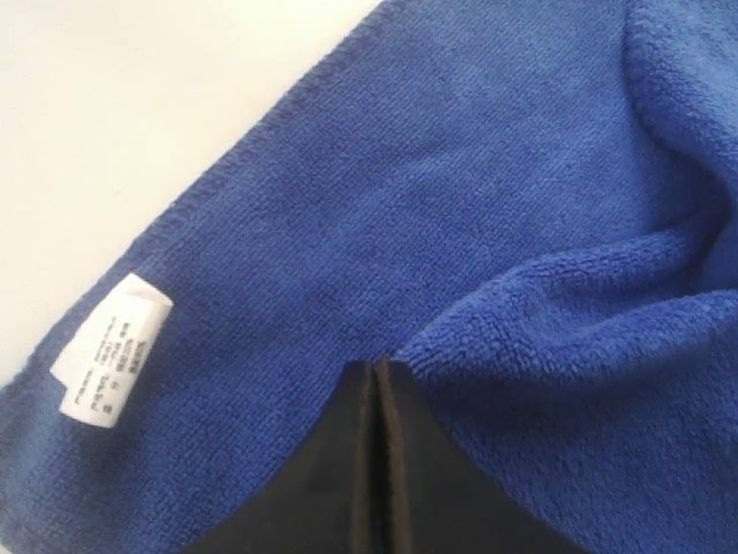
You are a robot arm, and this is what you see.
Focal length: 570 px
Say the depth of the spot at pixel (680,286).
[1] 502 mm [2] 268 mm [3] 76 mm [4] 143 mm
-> 4
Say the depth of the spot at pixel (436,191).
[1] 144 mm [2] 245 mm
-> 1
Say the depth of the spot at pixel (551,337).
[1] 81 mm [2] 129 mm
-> 2
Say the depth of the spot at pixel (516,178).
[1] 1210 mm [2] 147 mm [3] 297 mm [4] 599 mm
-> 2
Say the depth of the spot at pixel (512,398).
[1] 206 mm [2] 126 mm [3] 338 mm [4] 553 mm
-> 2
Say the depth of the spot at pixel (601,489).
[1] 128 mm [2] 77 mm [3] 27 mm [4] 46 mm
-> 1
